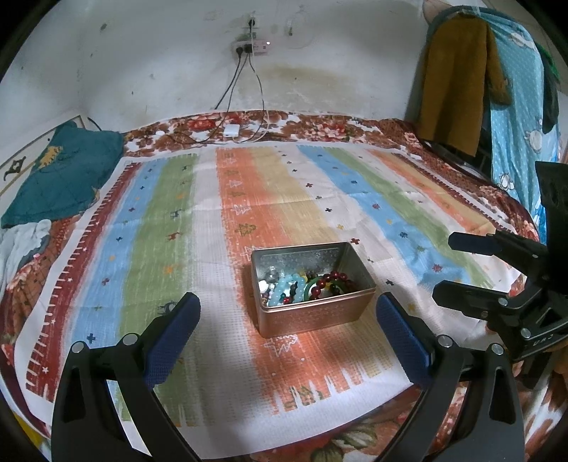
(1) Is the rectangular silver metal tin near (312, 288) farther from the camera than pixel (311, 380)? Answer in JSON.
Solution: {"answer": true}
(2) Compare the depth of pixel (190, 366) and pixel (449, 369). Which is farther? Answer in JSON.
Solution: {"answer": "pixel (190, 366)"}
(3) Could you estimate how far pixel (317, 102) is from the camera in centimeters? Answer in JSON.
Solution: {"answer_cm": 107.6}
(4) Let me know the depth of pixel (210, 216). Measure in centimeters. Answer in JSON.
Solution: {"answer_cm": 44.1}
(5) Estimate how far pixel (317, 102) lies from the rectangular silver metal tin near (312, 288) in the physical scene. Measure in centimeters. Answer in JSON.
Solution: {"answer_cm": 114.6}
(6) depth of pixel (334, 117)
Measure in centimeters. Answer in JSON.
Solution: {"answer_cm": 111.3}
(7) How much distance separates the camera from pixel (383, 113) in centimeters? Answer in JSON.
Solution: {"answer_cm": 119.6}
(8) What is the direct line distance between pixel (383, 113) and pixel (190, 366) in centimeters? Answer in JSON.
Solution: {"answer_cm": 157.4}
